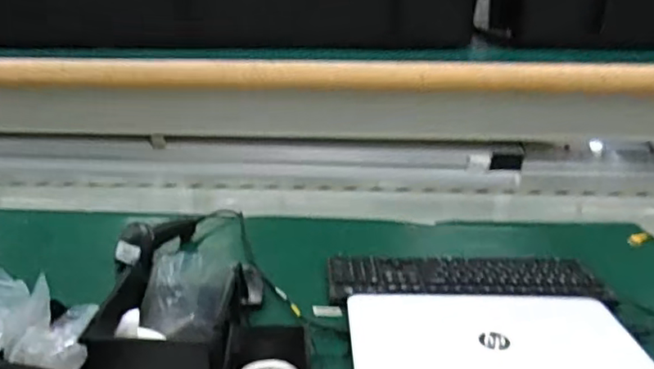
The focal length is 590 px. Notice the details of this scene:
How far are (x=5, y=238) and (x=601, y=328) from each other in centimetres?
103.5

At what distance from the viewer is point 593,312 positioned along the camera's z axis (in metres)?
0.844

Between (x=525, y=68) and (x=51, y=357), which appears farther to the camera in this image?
(x=51, y=357)

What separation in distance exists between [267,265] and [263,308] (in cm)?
75.3

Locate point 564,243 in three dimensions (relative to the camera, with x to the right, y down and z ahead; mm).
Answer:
(470, 117, 1208)

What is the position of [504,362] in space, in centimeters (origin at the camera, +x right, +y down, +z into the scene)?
(22.6, 22.7, 76.8)

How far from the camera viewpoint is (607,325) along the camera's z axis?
81.8 centimetres

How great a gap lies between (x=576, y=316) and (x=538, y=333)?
6.9cm

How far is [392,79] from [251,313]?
592 millimetres

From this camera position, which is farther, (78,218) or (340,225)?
(340,225)

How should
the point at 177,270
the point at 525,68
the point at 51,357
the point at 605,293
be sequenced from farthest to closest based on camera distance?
the point at 605,293 → the point at 177,270 → the point at 51,357 → the point at 525,68

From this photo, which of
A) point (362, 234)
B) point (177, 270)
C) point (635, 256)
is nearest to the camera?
point (177, 270)

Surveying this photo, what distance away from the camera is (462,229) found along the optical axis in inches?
55.01

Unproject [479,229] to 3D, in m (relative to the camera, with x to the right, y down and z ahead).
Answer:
(0.337, 0.100, 1.340)

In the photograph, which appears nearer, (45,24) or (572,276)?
(45,24)

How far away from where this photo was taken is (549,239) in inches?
48.75

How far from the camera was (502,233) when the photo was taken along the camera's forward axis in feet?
4.279

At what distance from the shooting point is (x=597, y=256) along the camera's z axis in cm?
113.8

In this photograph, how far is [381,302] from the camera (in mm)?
893

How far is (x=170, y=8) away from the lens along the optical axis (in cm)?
41.9

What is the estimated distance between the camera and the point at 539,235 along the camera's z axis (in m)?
1.261

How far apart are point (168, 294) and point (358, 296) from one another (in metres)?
0.296

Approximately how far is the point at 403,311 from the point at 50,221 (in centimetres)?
75.9
